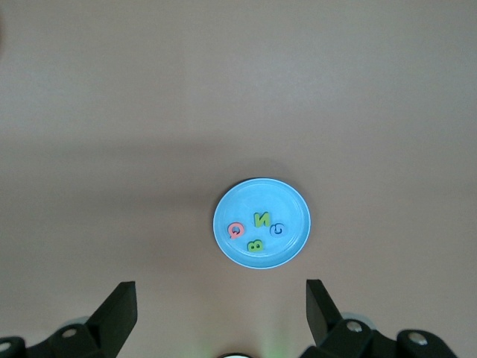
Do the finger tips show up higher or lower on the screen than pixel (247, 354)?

higher

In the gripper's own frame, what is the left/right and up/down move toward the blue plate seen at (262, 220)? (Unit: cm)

6.2 cm to the right, then 7.3 cm down

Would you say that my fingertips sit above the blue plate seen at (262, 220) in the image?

no

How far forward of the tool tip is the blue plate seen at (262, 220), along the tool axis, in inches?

16.9 in

